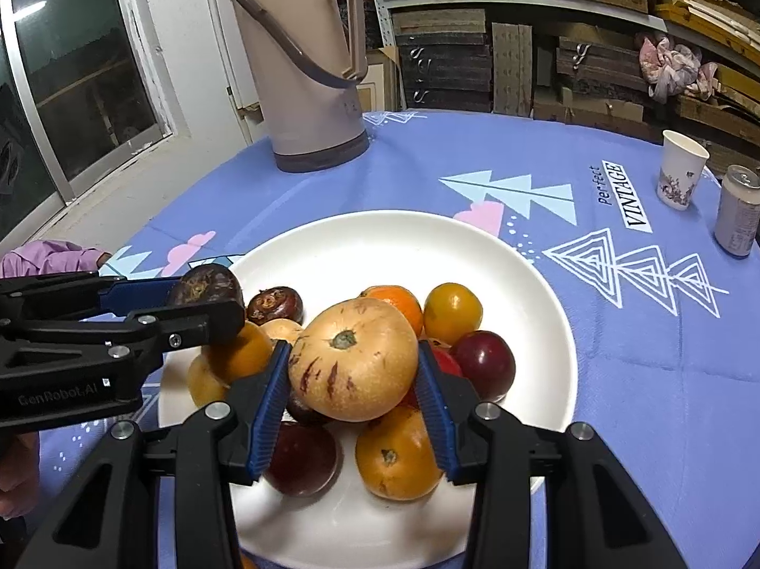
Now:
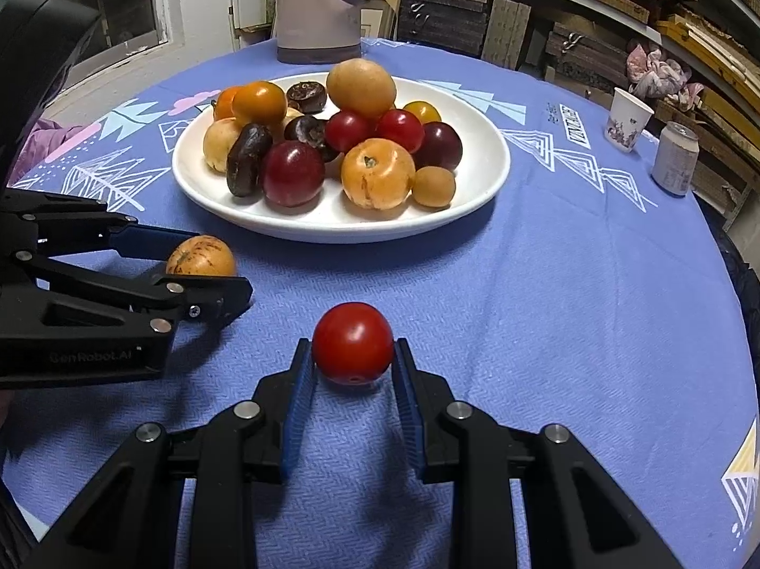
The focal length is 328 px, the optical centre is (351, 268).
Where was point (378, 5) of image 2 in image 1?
[376, 60]
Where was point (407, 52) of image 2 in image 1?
[419, 127]
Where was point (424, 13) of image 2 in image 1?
[426, 58]
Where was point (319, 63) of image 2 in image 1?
[323, 167]
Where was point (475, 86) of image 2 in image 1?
[507, 170]
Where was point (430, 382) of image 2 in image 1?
on the gripper
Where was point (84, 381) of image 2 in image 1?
on the gripper
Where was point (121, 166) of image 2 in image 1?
hidden
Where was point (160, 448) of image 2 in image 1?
on the gripper
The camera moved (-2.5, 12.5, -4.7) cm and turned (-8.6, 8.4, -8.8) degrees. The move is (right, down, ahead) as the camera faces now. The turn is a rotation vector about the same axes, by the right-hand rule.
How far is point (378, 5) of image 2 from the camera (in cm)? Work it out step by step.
Match in image 1: (376, 60)
Lens distortion: too large to triangulate
Depth by eye ≈ 107.1 cm
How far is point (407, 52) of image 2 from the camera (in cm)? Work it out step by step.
Match in image 1: (419, 127)
Lens distortion: too large to triangulate
Depth by eye ≈ 52.7 cm
